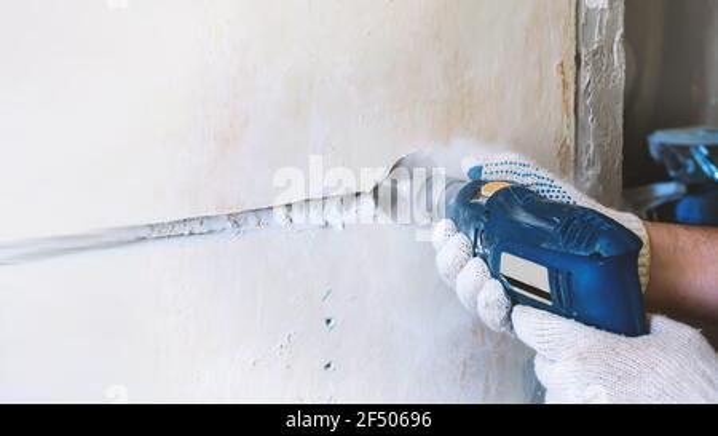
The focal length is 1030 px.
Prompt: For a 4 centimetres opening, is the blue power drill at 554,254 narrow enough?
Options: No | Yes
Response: No

